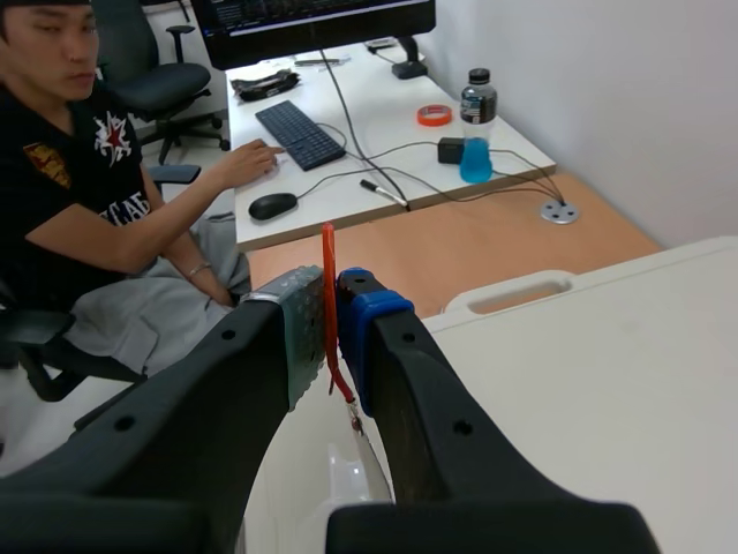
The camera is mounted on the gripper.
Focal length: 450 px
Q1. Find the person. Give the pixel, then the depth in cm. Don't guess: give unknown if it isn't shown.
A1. (x=82, y=196), 90.2 cm

